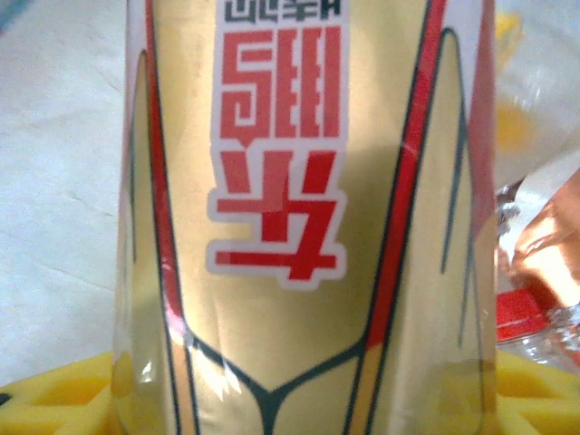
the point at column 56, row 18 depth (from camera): 37 centimetres
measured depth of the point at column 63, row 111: 31 centimetres
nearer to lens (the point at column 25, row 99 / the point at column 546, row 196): the point at column 546, row 196
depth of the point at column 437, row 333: 5 centimetres
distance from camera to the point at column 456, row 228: 6 centimetres
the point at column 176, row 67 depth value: 6 centimetres
